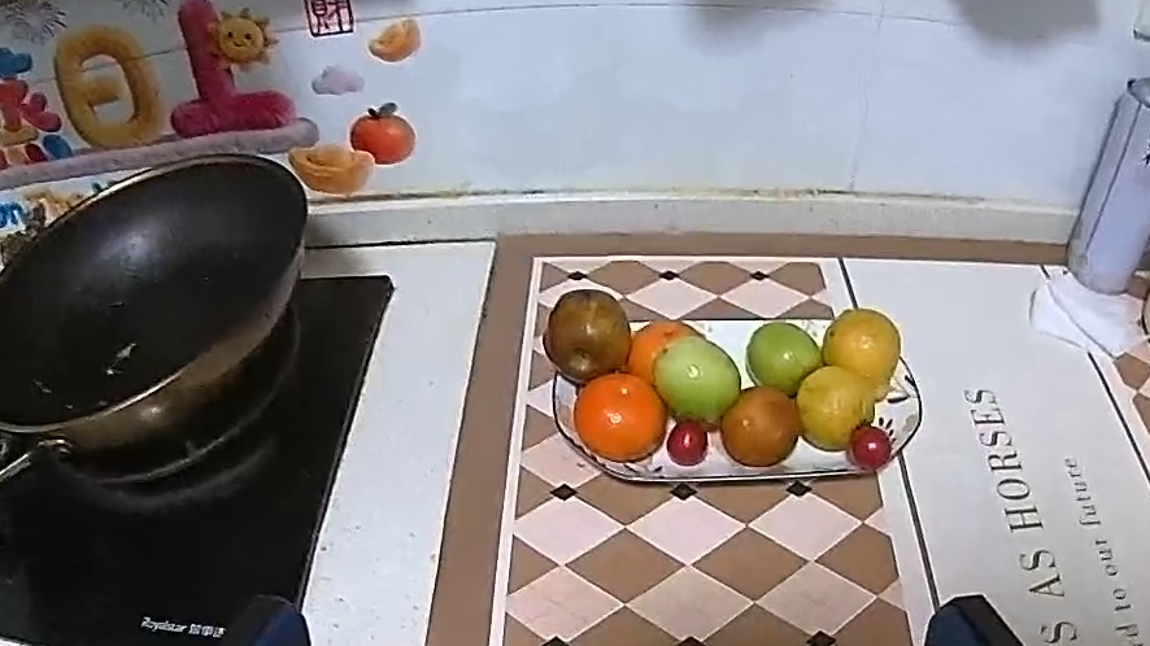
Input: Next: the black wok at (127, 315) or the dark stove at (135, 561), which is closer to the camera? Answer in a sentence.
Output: Of the black wok at (127, 315) and the dark stove at (135, 561), the shallower in depth is the dark stove.
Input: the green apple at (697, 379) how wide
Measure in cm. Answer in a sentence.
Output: The real-world width of the green apple at (697, 379) is close to 5.9 centimeters.
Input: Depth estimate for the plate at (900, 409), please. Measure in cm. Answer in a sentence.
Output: The plate at (900, 409) sits 57.5 centimeters from the camera.
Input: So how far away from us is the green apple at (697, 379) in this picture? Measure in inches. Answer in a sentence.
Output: The camera sees the green apple at (697, 379) at a depth of 20.7 inches.
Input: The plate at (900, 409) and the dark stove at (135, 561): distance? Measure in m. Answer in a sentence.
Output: The real-world distance between the plate at (900, 409) and the dark stove at (135, 561) is approximately 0.584 meters.
